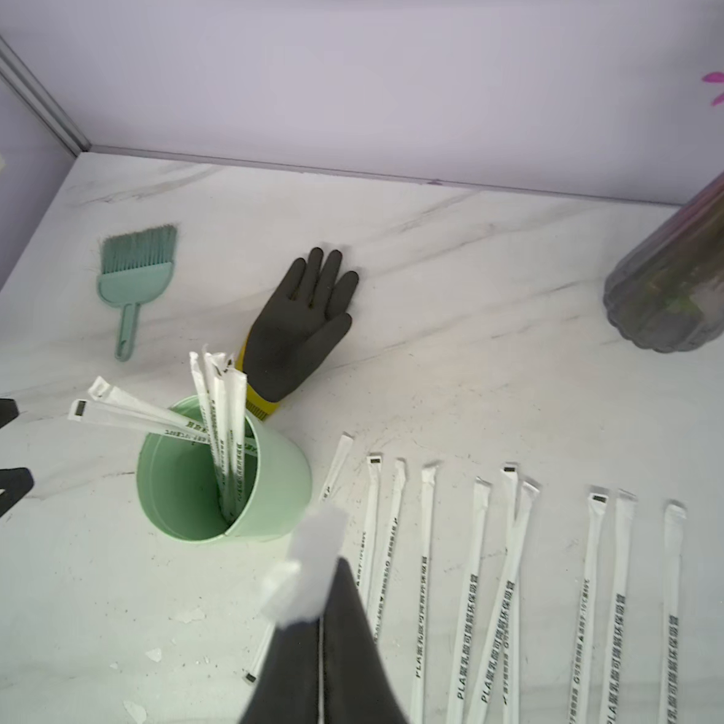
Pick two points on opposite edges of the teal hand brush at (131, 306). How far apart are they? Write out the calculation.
Physical size ≈ 18.9 cm
Edges: (126, 360), (139, 231)
Size in pixels = √((139 - 126)² + (360 - 231)²) = 130 px
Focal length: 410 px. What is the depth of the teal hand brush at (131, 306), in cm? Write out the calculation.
Distance from the camera = focal length · physical size / size in pixels = 410 · 18.9 / 130 = 59.6 cm
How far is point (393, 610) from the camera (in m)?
0.385
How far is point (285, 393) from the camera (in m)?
0.468
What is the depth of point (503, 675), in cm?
34.9
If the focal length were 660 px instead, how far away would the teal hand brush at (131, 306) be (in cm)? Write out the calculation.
Distance from the camera = focal length · physical size / size in pixels = 660 · 18.9 / 130 = 96.0 cm
